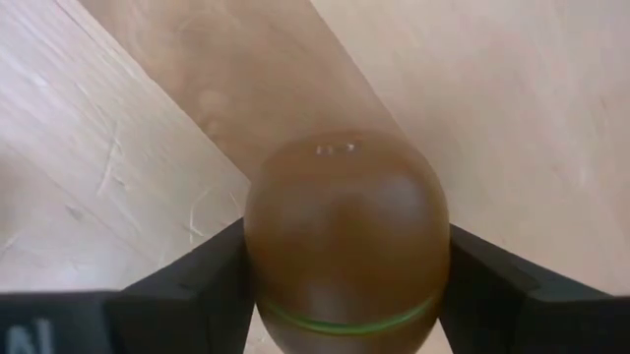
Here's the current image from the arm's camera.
What is the separation between the fingertips and the brown round fruit at (346,214)?
(1) 7cm
(2) 4cm
(2)
